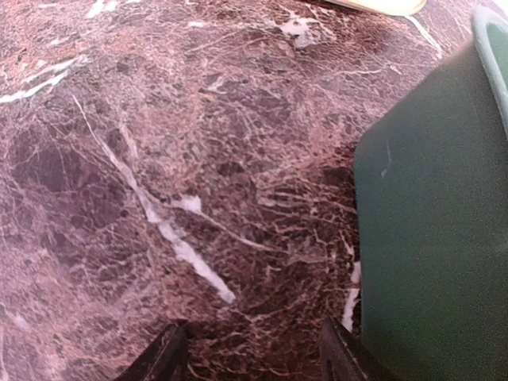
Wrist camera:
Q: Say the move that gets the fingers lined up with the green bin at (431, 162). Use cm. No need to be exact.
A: Right: 5 cm / up: 6 cm
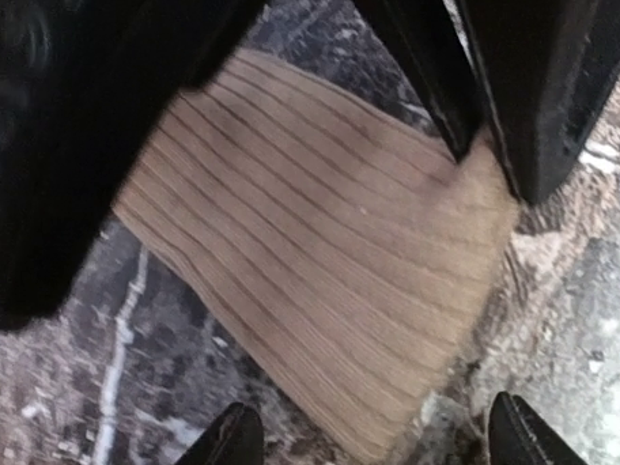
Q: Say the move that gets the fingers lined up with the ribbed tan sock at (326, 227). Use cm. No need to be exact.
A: Left: 1 cm / up: 2 cm
